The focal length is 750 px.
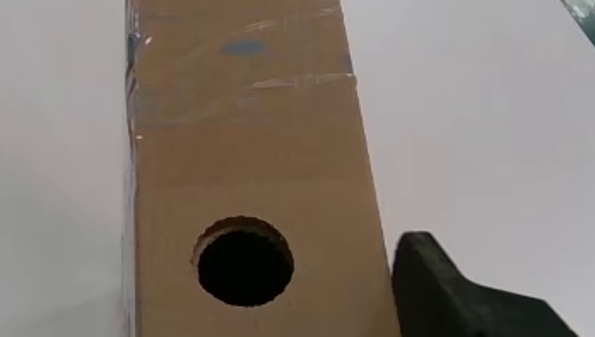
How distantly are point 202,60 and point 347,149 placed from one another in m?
0.037

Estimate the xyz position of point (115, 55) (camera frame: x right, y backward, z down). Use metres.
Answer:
(-0.102, -0.414, -0.064)

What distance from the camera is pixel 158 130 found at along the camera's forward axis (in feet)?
0.512

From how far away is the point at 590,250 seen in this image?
0.398 meters

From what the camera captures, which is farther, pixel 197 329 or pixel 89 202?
pixel 89 202

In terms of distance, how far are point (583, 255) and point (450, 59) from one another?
0.126 meters

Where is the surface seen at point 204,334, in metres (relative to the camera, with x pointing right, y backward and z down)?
(-0.017, -0.137, 0.031)

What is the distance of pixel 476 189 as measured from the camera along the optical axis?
0.405 metres

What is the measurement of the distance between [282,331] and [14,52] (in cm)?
32.3

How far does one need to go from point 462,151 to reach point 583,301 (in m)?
0.094

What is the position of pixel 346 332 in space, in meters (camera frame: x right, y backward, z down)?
(0.009, -0.143, 0.031)

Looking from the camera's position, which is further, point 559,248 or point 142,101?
point 559,248

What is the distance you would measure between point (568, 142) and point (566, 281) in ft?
0.256

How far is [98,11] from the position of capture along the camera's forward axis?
0.427 meters

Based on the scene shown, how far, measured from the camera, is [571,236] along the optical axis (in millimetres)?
400

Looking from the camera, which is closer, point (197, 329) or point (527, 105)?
point (197, 329)

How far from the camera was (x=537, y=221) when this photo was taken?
0.402m

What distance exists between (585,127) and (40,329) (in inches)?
11.88

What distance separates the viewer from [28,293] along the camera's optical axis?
0.343 metres

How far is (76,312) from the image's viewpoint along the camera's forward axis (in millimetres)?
343

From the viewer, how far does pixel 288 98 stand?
0.546ft
